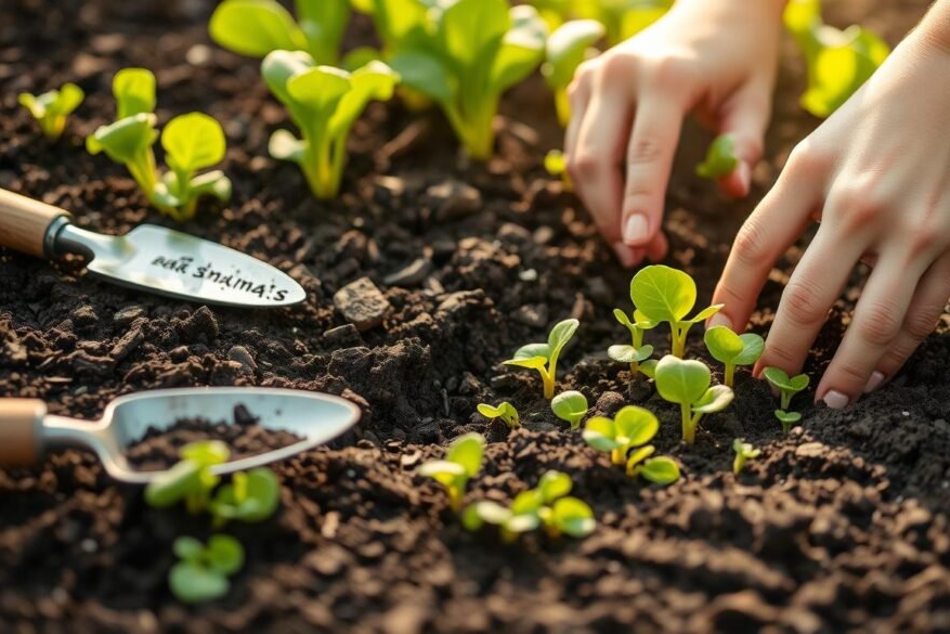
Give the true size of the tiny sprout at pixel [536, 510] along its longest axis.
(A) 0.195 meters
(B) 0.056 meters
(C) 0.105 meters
B
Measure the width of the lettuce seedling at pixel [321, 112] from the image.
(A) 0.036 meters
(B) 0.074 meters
B
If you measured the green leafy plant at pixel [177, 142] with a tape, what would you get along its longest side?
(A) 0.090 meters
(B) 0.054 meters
A
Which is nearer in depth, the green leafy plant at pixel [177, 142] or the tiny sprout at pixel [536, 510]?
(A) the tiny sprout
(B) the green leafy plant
A
